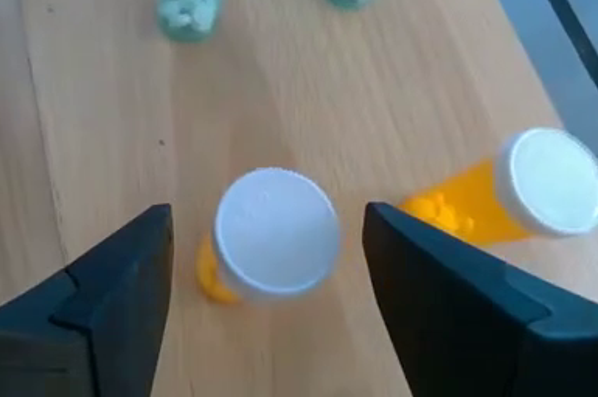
From this photo, how wide is the white cap at (275, 231), in cm? Answer: Around 2.6 cm
Could you estimate how far the white cap at (275, 231) is from the camera, in cm? Answer: Around 10.2 cm
